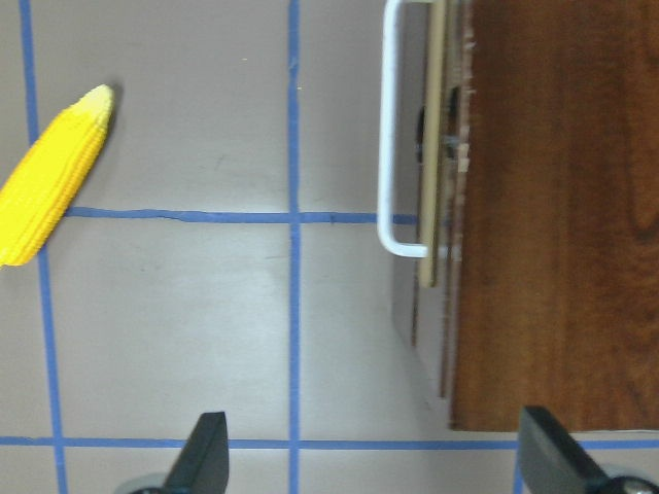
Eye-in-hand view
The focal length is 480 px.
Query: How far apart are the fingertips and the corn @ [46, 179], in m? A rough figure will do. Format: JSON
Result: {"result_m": 0.38}
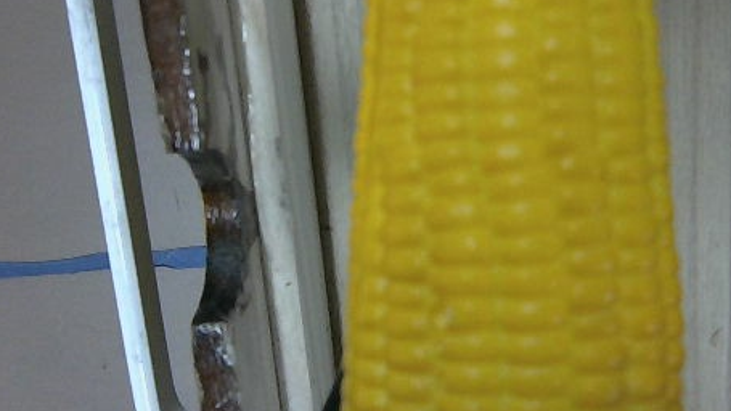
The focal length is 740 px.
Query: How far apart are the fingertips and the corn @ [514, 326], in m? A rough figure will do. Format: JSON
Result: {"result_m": 0.06}
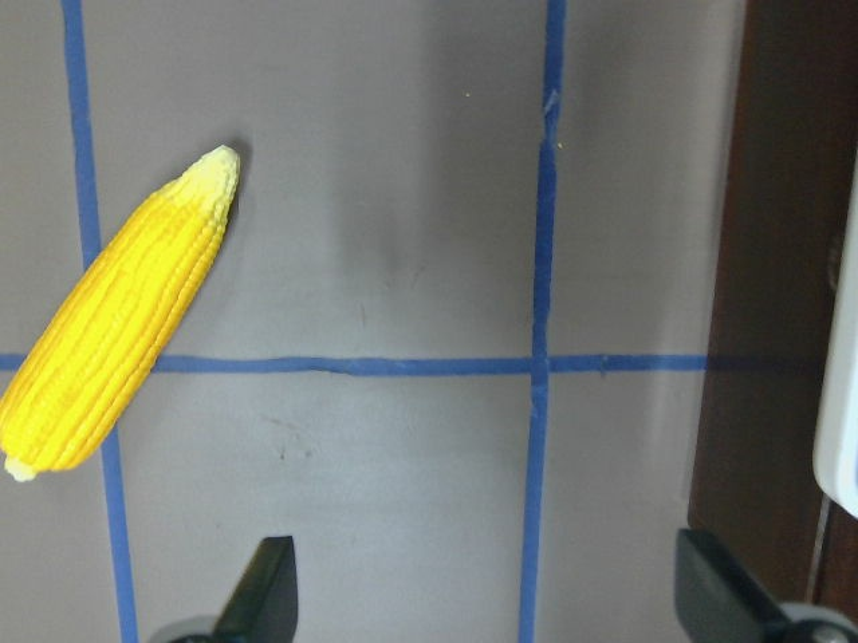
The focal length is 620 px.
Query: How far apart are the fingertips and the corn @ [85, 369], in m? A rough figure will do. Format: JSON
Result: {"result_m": 0.22}
